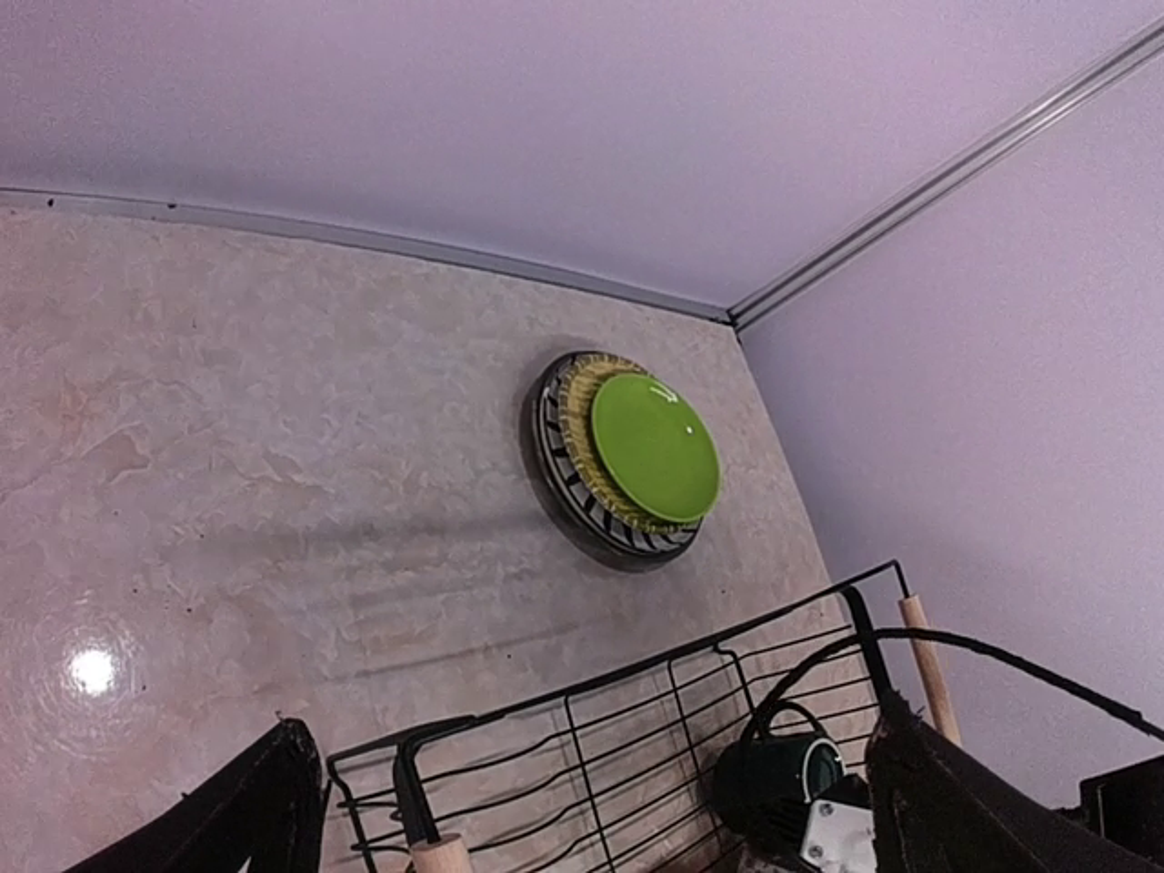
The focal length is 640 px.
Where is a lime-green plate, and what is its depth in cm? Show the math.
Position in the image: (657, 450)
Endpoints: (609, 378), (702, 518)
Apparent size = √((702 − 609)² + (518 − 378)²) = 168 px
Real size ≈ 15.2 cm
Depth = focal length × real size / apparent size = 640 × 15.2 / 168 = 57.9 cm
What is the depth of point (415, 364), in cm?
50.3
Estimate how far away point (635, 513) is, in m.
0.539
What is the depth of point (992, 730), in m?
0.677
